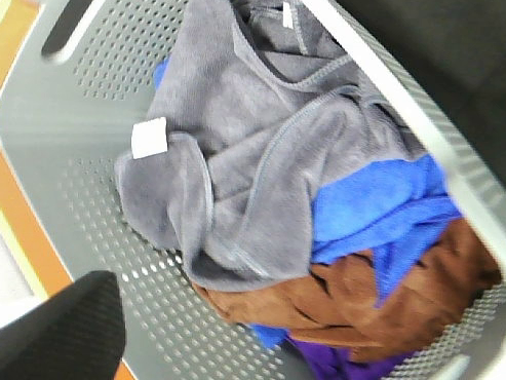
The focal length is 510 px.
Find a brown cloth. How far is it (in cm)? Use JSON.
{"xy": [325, 308], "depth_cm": 40.7}
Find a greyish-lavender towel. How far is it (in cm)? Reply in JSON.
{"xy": [271, 114], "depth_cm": 41.7}
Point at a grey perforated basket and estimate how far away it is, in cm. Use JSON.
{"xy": [70, 106], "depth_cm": 46.7}
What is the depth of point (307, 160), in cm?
38.1
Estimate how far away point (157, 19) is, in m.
0.453
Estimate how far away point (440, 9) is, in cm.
40.8
